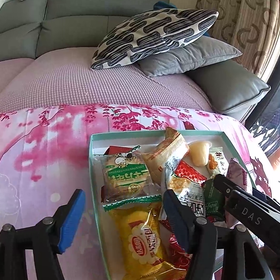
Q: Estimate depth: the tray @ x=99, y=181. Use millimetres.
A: 188 mm
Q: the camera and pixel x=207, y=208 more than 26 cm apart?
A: no
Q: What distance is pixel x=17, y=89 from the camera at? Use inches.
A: 11.7 in
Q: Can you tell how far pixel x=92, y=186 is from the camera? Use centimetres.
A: 16.1 cm
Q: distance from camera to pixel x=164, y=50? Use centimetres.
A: 38.3 cm
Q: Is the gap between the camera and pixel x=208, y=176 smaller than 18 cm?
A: no
